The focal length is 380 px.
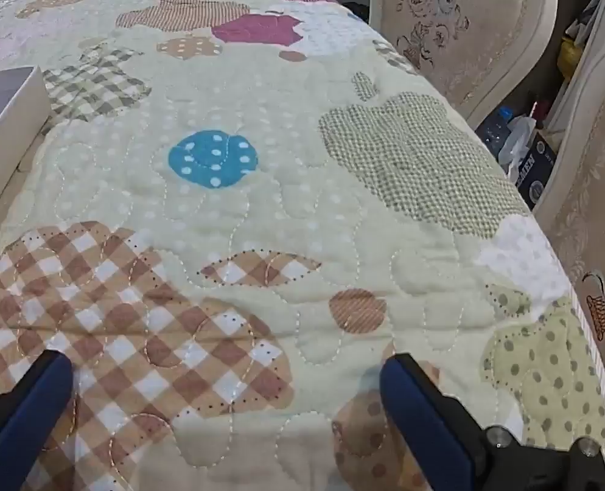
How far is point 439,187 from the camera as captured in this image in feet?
0.586

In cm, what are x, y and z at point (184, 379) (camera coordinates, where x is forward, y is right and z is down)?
(10.4, -3.5, 4.1)

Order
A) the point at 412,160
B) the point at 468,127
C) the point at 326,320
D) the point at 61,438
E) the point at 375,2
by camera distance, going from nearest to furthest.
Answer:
the point at 61,438
the point at 326,320
the point at 412,160
the point at 468,127
the point at 375,2

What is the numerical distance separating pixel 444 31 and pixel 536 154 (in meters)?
0.902

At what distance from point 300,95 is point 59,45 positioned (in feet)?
0.723

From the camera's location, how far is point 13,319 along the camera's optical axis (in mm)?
101

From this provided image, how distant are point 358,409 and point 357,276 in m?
0.050

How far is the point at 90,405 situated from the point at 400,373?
0.094 m

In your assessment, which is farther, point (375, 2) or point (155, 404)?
point (375, 2)

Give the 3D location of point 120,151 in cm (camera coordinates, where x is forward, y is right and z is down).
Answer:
(16.0, -8.7, -4.7)

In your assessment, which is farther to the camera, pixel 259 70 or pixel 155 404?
pixel 259 70

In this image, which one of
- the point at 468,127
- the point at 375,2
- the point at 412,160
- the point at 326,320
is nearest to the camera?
the point at 326,320

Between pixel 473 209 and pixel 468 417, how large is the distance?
11.9 cm

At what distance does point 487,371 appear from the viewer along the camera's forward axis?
124 mm

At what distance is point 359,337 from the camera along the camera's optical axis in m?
0.124

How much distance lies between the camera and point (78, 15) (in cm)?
28.7

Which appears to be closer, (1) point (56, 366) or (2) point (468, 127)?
(1) point (56, 366)

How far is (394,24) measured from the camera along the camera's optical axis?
0.683 metres

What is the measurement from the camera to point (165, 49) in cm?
23.5

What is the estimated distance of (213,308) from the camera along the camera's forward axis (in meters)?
0.121

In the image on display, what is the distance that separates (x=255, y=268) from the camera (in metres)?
0.133

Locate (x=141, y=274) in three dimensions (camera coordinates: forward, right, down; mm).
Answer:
(123, -57, 10)
